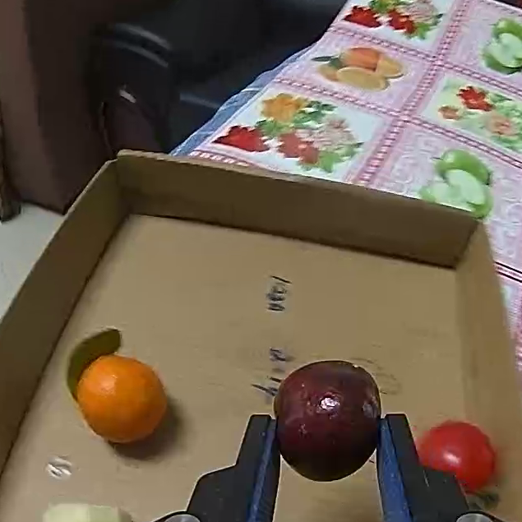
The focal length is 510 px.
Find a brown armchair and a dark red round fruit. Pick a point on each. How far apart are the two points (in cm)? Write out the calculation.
Brown armchair: at (80, 7), depth ≈ 101.7 cm
Dark red round fruit: at (327, 422), depth ≈ 11.1 cm
Gap across the image ≈ 98.3 cm
Depth gap = 101.7 − 11.1 = 90.6 cm
Straight-line distance = √(gap across the image² + depth gap²) = √(98.3² + 90.6²) = 133.7 cm
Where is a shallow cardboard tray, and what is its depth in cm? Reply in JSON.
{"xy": [286, 192], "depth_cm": 25.9}
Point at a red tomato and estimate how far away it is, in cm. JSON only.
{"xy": [459, 455], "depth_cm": 17.6}
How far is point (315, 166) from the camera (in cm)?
33.0
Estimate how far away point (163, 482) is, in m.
0.178
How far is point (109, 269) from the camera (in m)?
0.245
